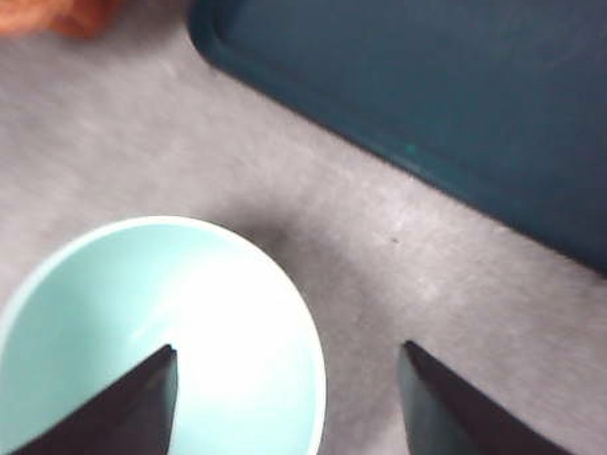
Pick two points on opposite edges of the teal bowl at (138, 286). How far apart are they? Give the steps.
Real span ≈ 12.4 cm
Edges: (9, 300), (317, 447)
Span in the image = √((317 - 9)² + (447 - 300)²) = 341 px
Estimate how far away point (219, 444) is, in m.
0.240
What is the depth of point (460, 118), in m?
0.256
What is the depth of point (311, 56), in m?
0.277
